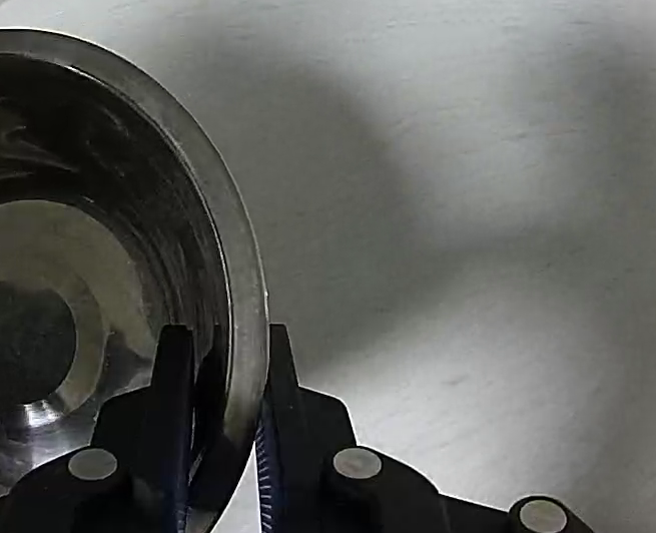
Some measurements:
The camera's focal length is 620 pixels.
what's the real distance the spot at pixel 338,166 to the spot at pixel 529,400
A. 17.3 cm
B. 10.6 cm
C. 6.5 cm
B

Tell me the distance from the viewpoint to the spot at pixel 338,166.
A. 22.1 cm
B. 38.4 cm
A

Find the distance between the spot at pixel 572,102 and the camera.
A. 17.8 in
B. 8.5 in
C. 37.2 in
B

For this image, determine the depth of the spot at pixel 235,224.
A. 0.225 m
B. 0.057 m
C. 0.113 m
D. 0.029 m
C

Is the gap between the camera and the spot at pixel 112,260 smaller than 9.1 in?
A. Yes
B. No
A

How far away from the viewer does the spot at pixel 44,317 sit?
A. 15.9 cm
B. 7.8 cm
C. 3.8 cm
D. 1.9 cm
A

